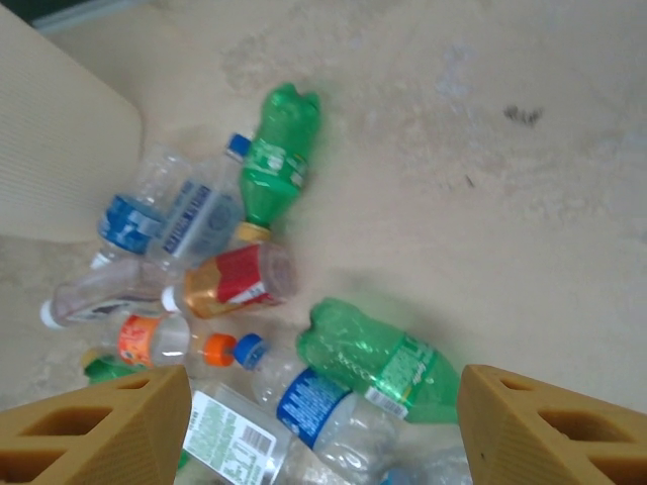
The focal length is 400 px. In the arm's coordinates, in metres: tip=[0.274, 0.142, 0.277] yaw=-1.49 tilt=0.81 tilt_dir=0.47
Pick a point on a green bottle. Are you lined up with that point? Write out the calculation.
Green bottle: pixel (379, 364)
Where the gripper would land, going straight down: (438, 358)
Gap right in the picture ≈ -0.039 m
Gap up in the picture ≈ -0.004 m
Picture right, in the arm's axes = (cos(yaw), sin(yaw)) = (cos(-1.49), sin(-1.49)) = (0.081, -0.997)
Picture up, in the arm's axes = (-sin(yaw), cos(yaw)) = (0.997, 0.081)
Move = gap right · picture right + gap up · picture up = -0.039 · (0.081, -0.997) + (-0.004) · (0.997, 0.081) = (-0.007, 0.039) m
Goal = tip + move = (0.274, 0.142) + (-0.007, 0.039) = (0.267, 0.181) m
Length of the move = √((-0.007)² + 0.039²) = 0.040 m
Lined up (within 0.02 m)? 0.040 ≥ 0.02, so no
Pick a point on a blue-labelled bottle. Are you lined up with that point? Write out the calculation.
Blue-labelled bottle: pixel (313, 399)
Where the gripper would land, going straight down: (438, 358)
Gap right in the picture ≈ -0.095 m
Gap up in the picture ≈ -0.031 m
Picture right, in the arm's axes = (cos(yaw), sin(yaw)) = (cos(-1.49), sin(-1.49)) = (0.081, -0.997)
Picture up, in the arm's axes = (-sin(yaw), cos(yaw)) = (0.997, 0.081)
Move = gap right · picture right + gap up · picture up = -0.095 · (0.081, -0.997) + (-0.031) · (0.997, 0.081) = (-0.039, 0.092) m
Goal = tip + move = (0.274, 0.142) + (-0.039, 0.092) = (0.235, 0.234) m
Length of the move = √((-0.039)² + 0.092²) = 0.100 m
Lined up (within 0.02 m)? 0.100 ≥ 0.02, so no
